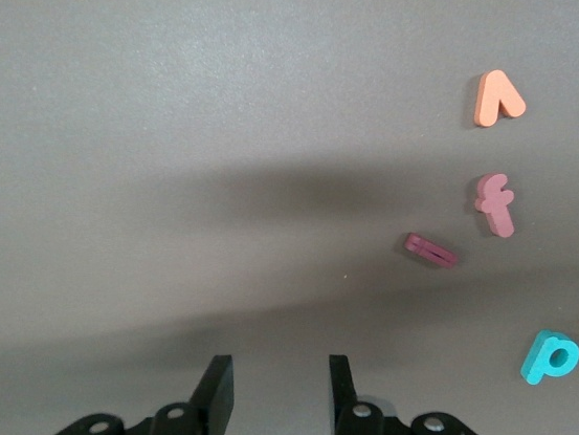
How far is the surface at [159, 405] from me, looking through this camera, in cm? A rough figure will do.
23
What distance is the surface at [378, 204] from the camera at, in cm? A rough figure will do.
20
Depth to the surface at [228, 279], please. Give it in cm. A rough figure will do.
21
